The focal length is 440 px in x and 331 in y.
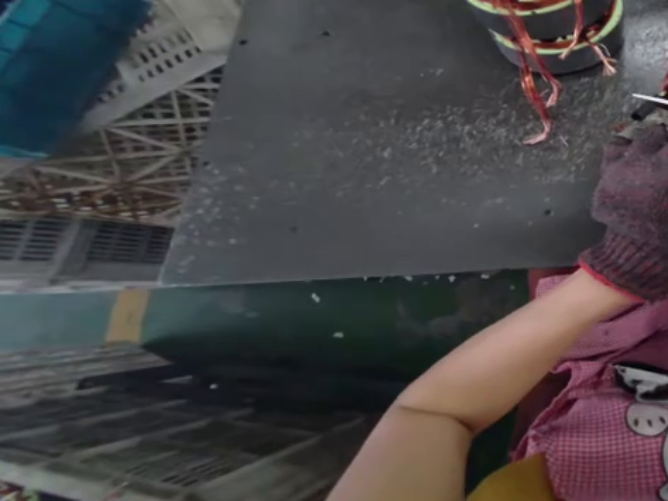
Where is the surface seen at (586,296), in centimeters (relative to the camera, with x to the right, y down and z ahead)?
(13.9, 4.6, 25.5)

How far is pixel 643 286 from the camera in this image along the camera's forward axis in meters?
0.218

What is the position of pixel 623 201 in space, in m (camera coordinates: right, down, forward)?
(0.148, -0.029, 0.218)

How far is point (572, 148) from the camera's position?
1.059ft

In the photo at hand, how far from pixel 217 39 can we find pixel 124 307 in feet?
4.830

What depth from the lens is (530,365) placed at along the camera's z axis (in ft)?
0.937

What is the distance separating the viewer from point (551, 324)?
266 millimetres

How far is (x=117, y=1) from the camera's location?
0.647 metres

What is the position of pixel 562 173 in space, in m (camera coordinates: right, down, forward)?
(0.162, -0.074, 0.325)

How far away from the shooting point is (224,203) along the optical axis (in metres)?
0.516

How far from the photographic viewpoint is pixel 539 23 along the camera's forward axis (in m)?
0.295

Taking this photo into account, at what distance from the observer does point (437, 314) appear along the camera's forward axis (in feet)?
3.851

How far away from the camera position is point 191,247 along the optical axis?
0.523 m
